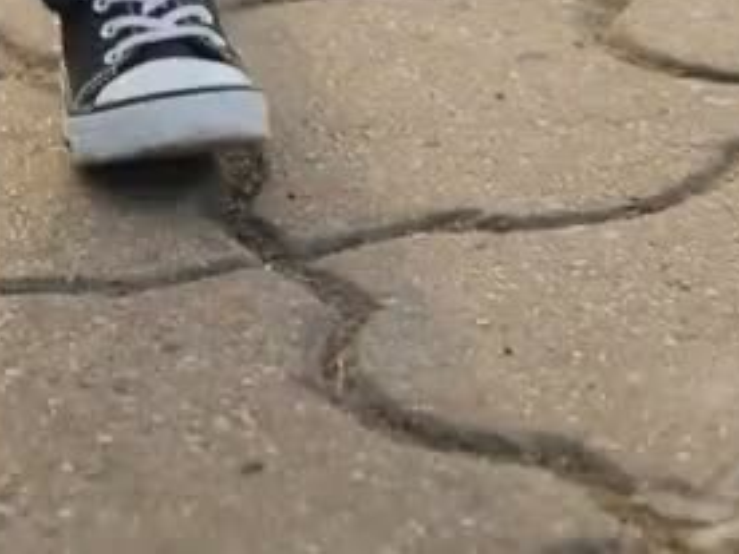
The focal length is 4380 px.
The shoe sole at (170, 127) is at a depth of 1.42 m.
